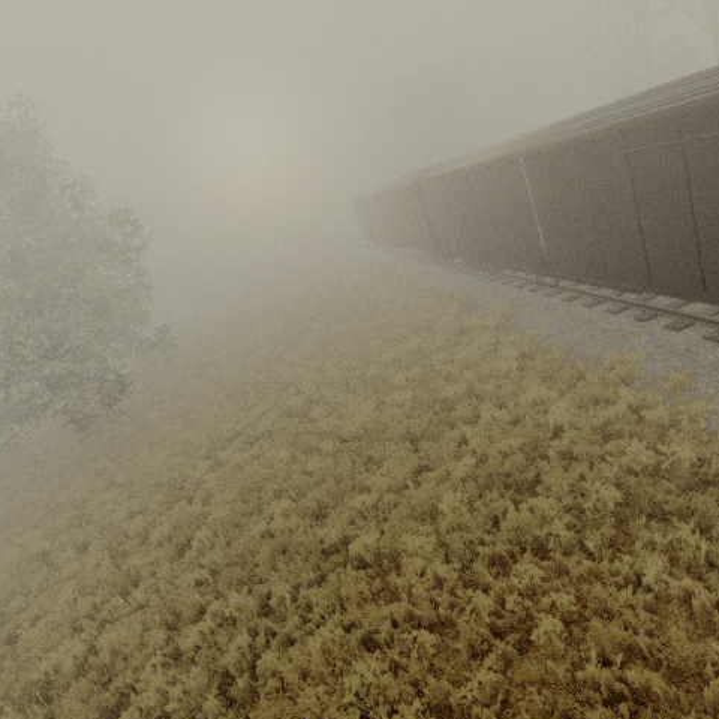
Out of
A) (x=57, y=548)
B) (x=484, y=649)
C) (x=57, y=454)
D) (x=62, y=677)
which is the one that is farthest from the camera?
(x=57, y=454)

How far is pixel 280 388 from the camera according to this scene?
1898 centimetres

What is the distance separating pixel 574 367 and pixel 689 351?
2309 millimetres

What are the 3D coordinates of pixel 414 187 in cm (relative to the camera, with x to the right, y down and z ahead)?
(255, -828, 2335)

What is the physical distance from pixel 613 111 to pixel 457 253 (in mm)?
10705

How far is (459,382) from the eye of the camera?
13150 millimetres

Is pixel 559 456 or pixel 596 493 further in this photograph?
pixel 559 456

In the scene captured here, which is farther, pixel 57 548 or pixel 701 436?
pixel 57 548

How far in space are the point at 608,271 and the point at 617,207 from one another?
1.75 metres

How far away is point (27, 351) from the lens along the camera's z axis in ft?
58.8

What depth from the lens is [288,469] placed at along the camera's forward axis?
41.6ft

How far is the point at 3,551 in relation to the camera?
1420 centimetres

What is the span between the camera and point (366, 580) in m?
8.13

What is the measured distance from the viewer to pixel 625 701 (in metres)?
5.74

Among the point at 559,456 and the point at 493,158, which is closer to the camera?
the point at 559,456

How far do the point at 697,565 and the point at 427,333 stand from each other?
12.3m

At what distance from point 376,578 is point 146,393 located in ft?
75.3

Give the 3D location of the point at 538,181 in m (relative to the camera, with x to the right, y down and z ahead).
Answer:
(4.72, -4.75, 13.22)

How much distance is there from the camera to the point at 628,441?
9.21m

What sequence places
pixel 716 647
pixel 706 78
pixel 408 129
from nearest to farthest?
pixel 716 647, pixel 706 78, pixel 408 129

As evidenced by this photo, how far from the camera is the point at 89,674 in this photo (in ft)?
26.2

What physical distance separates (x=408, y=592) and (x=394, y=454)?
3.80 meters

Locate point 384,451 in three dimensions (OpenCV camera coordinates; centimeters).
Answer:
(57, 230, 1210)
